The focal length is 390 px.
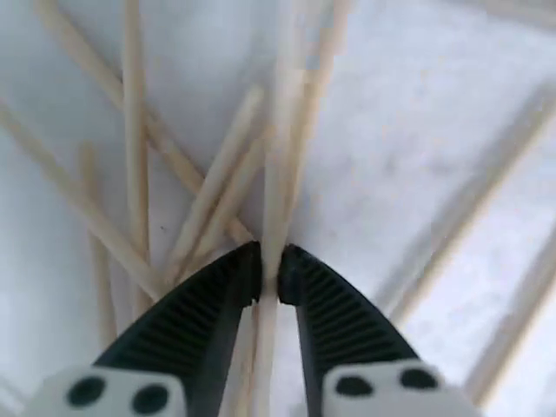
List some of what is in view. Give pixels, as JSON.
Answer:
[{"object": "held chopstick", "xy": [283, 173]}]

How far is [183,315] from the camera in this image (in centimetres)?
9.6

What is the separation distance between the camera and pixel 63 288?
13.3 centimetres

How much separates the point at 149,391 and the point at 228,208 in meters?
0.058

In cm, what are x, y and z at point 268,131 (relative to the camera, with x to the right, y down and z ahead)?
(-0.5, -2.2, 11.1)

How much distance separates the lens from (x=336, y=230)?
11.6 centimetres

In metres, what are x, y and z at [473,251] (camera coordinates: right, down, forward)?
(0.053, 0.012, 0.111)

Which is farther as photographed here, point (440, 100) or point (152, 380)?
point (440, 100)

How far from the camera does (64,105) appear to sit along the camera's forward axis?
0.374 feet

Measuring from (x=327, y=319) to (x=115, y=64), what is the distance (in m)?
0.088

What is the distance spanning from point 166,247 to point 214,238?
16 mm

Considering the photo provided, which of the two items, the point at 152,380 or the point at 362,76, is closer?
the point at 152,380

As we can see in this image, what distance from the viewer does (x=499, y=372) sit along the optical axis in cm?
12.1

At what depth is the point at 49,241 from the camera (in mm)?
128

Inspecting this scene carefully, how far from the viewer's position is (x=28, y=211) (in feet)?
0.410

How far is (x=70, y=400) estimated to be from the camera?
0.237 feet

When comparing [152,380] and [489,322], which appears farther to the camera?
[489,322]
